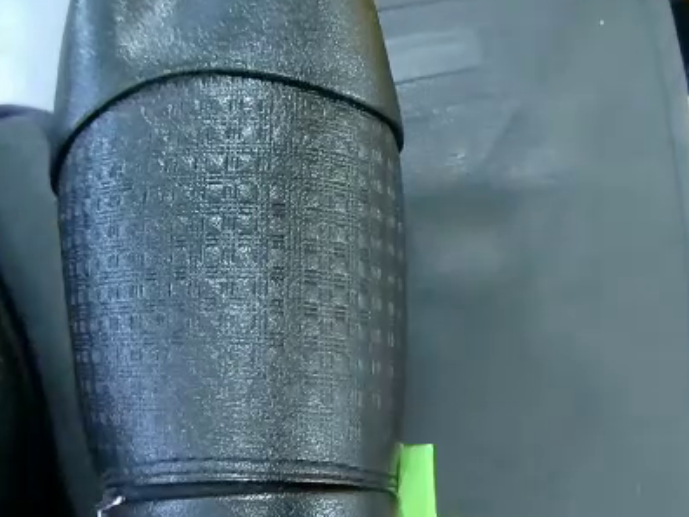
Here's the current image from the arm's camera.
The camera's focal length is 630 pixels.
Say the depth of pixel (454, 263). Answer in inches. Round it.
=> approx. 8 inches
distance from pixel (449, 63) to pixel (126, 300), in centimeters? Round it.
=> approx. 13 centimeters
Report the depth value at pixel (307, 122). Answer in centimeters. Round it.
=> approx. 10 centimeters
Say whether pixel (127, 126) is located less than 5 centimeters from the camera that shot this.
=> nope
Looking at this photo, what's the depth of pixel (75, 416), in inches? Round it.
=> approx. 8 inches
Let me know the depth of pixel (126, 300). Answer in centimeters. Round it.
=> approx. 10 centimeters
